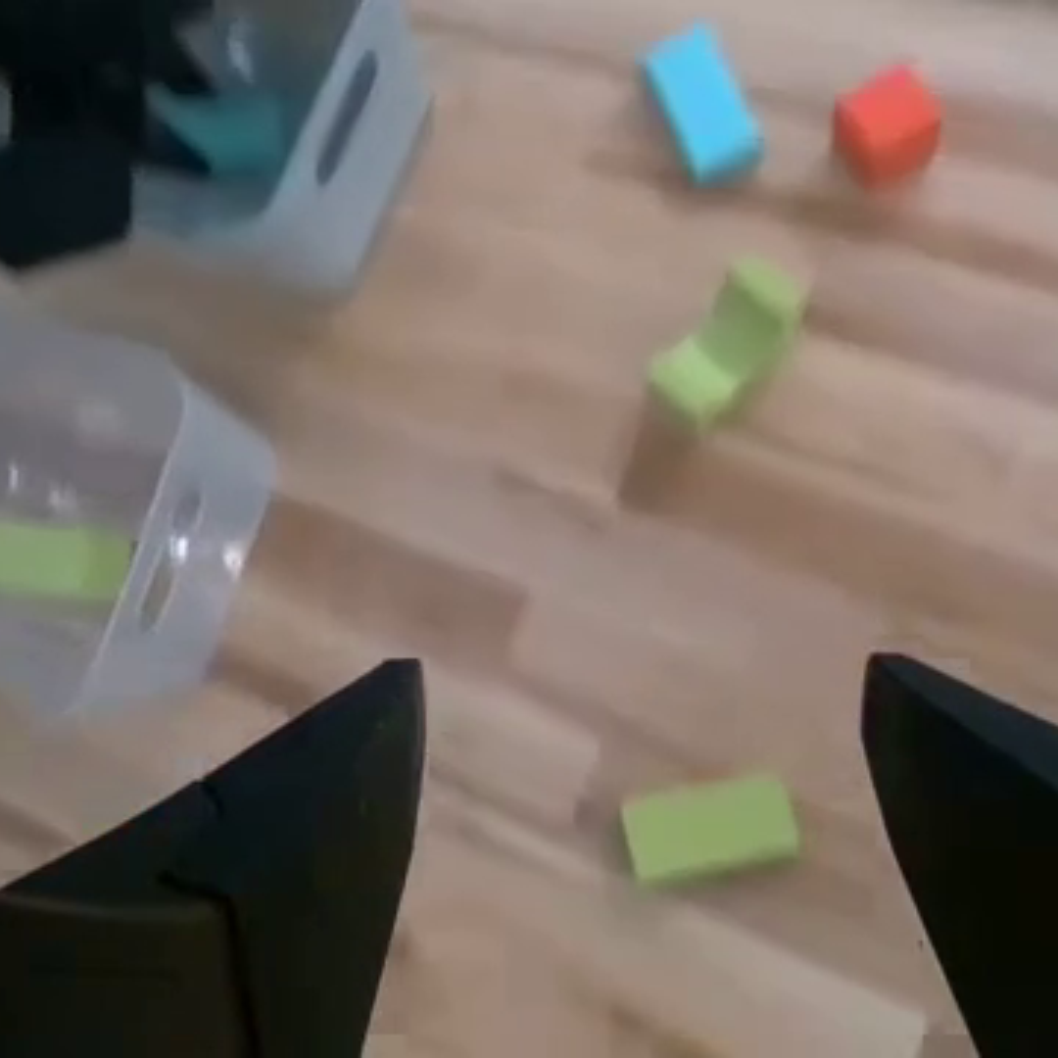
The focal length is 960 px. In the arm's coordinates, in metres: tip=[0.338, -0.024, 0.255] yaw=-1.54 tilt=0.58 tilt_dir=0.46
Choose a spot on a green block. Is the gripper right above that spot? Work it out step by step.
Green block: at (712, 827)
Going straight down, the gripper lands at: (781, 686)
Offset right in the picture ~ -0.025 m
Offset up in the picture ~ -0.051 m
Picture right, in the arm's axes = (cos(yaw), sin(yaw)) = (cos(-1.54), sin(-1.54)) = (0.031, -1.000)
Picture up, in the arm's axes = (-sin(yaw), cos(yaw)) = (1.000, 0.031)
Move = offset right * picture right + offset up * picture up = -0.025 * (0.031, -1.000) + (-0.051) * (1.000, 0.031) = (-0.052, 0.023) m
Goal = tip + move = (0.338, -0.024) + (-0.052, 0.023) = (0.286, -0.001) m
Length of the move = sqrt((-0.052)**2 + 0.023**2) = 0.057 m
Lined up (within 0.02 m)? 0.057 >= 0.02, so no
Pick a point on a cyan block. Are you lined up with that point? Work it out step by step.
Cyan block: at (686, 69)
Going straight down, the gripper lands at: (781, 686)
Offset right in the picture ~ -0.029 m
Offset up in the picture ~ 0.254 m
Picture right, in the arm's axes = (cos(yaw), sin(yaw)) = (cos(-1.54), sin(-1.54)) = (0.031, -1.000)
Picture up, in the arm's axes = (-sin(yaw), cos(yaw)) = (1.000, 0.031)
Move = offset right * picture right + offset up * picture up = -0.029 * (0.031, -1.000) + 0.254 * (1.000, 0.031) = (0.253, 0.037) m
Goal = tip + move = (0.338, -0.024) + (0.253, 0.037) = (0.591, 0.013) m
Length of the move = sqrt(0.253**2 + 0.037**2) = 0.256 m
Lined up (within 0.02 m)? 0.256 >= 0.02, so no
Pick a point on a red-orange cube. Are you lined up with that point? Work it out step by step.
Red-orange cube: at (889, 107)
Going straight down, the gripper lands at: (781, 686)
Offset right in the picture ~ 0.050 m
Offset up in the picture ~ 0.218 m
Picture right, in the arm's axes = (cos(yaw), sin(yaw)) = (cos(-1.54), sin(-1.54)) = (0.031, -1.000)
Picture up, in the arm's axes = (-sin(yaw), cos(yaw)) = (1.000, 0.031)
Move = offset right * picture right + offset up * picture up = 0.050 * (0.031, -1.000) + 0.218 * (1.000, 0.031) = (0.220, -0.043) m
Goal = tip + move = (0.338, -0.024) + (0.220, -0.043) = (0.558, -0.067) m
Length of the move = sqrt(0.220**2 + (-0.043)**2) = 0.224 m
Lined up (within 0.02 m)? 0.224 >= 0.02, so no
